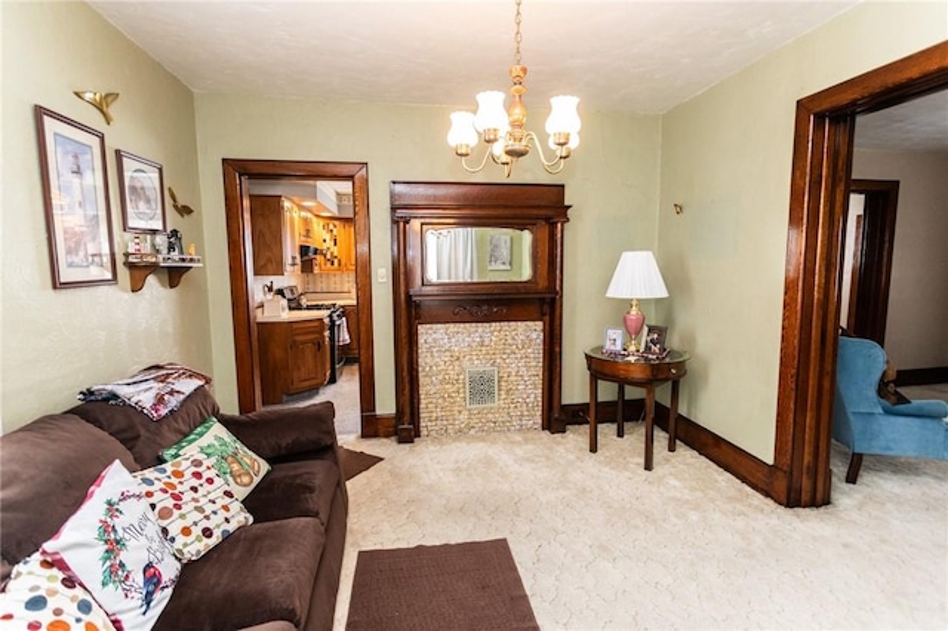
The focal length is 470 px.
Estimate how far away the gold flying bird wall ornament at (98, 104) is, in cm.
214.7
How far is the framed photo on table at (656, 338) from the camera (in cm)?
332.2
